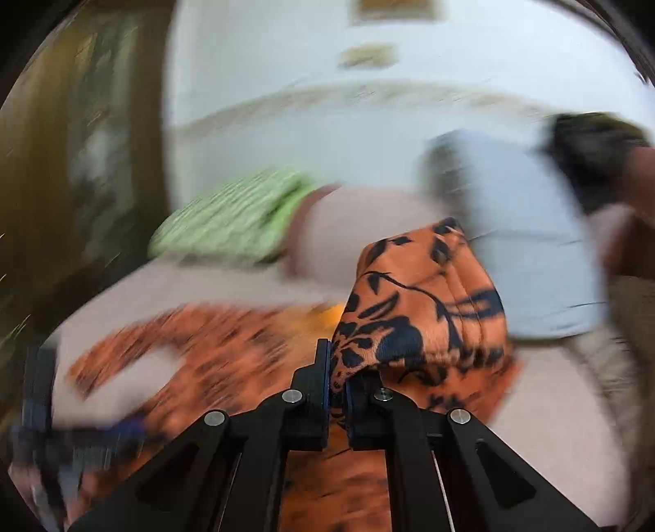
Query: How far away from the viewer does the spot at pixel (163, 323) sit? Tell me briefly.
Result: Approximately 45.4 cm.
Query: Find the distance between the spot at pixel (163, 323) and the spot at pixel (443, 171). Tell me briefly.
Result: Estimated: 76.2 cm.
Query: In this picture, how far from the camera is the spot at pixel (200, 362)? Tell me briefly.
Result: The spot at pixel (200, 362) sits about 36.9 cm away.
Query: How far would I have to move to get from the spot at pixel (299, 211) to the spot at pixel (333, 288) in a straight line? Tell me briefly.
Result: About 24.6 cm apart.
